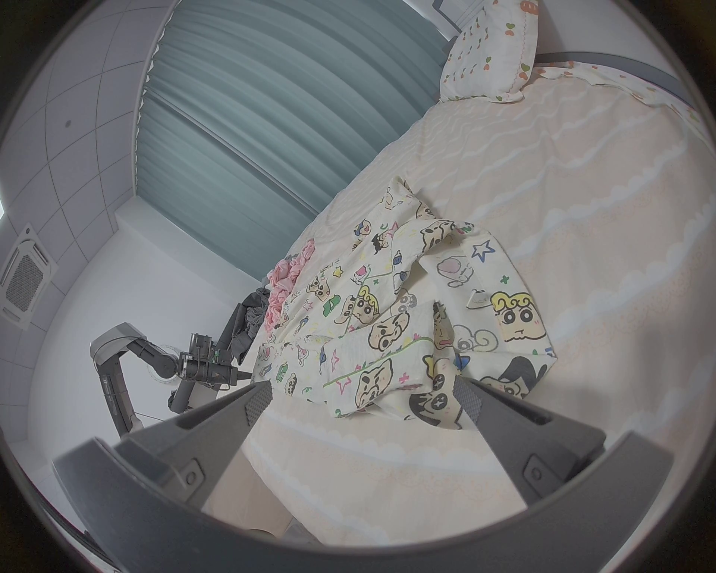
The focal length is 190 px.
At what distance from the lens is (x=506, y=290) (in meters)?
0.127

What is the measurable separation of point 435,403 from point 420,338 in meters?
0.047

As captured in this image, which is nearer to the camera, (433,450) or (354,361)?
(433,450)

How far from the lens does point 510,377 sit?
0.091 m

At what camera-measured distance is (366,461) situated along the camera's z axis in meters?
0.137

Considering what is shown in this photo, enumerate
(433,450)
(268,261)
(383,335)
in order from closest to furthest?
(433,450)
(383,335)
(268,261)

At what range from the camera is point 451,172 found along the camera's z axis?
284 mm

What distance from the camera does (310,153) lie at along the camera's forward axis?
1.303 metres

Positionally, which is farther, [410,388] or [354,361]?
[354,361]

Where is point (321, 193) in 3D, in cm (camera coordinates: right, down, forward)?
(-31.5, -80.8, 156.2)

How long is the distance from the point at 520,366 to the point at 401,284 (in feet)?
0.478

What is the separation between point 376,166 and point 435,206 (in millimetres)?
742

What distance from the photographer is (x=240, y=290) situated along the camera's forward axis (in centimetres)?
248.5

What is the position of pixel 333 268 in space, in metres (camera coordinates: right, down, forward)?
(-0.052, -0.040, 0.420)

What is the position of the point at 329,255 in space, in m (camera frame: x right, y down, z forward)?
(-0.083, -0.091, 0.558)

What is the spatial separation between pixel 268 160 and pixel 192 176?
96.1cm

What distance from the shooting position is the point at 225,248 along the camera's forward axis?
7.248 feet

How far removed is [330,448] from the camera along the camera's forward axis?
0.570ft

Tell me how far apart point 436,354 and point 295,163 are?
1.731m

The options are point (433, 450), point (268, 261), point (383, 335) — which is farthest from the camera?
point (268, 261)

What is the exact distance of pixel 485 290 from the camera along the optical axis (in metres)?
0.142

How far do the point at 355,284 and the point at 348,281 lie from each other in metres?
0.025
